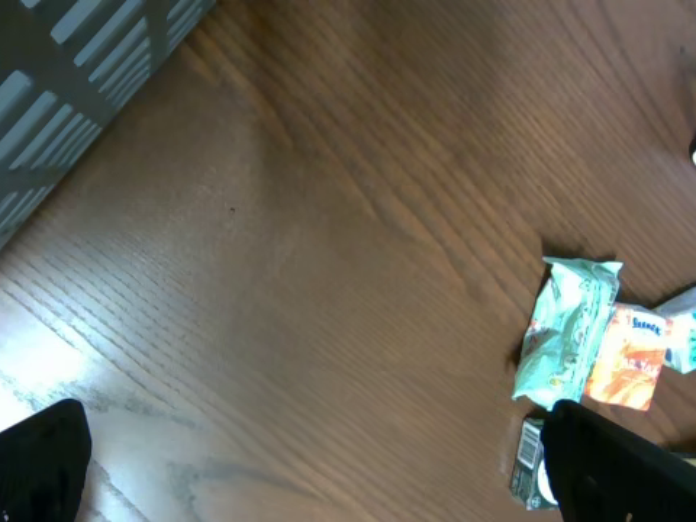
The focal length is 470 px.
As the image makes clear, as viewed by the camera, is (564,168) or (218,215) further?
(564,168)

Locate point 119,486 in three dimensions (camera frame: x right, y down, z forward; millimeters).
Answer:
(-147, 145, 291)

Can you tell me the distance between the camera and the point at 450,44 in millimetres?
324

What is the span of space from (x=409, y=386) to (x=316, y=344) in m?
0.078

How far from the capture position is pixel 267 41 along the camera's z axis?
0.287 m

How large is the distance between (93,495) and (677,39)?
53.4cm

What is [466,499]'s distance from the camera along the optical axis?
14.66 inches

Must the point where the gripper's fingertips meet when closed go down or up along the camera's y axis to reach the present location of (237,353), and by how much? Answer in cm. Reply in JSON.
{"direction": "down", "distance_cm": 2.6}

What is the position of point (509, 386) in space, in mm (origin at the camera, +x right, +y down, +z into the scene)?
(123, 97, 371)

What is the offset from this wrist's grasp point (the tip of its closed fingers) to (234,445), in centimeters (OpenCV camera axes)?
(-6.9, 9.1, 21.6)

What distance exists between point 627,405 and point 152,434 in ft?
1.130

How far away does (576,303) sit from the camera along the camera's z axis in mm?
343

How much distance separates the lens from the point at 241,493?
0.316 meters

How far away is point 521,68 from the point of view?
342 millimetres

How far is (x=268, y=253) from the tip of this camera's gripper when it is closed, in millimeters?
216

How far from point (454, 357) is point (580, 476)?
278mm

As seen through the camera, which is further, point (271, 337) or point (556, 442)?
point (271, 337)

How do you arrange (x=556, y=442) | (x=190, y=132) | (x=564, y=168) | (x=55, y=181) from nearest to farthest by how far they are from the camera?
(x=556, y=442)
(x=55, y=181)
(x=190, y=132)
(x=564, y=168)

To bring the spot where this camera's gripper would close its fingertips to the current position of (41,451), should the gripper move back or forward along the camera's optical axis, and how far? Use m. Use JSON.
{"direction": "back", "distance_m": 0.017}

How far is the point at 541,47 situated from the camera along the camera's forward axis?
0.345 metres

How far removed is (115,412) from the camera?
0.285 m

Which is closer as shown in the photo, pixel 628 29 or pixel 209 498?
pixel 209 498

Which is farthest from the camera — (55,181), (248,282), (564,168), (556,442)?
(564,168)

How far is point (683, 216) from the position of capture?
1.323ft

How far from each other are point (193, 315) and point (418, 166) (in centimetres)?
18.0

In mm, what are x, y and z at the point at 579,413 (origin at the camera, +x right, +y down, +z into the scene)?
(41, 27, 86)

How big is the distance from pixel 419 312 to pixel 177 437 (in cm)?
18.5
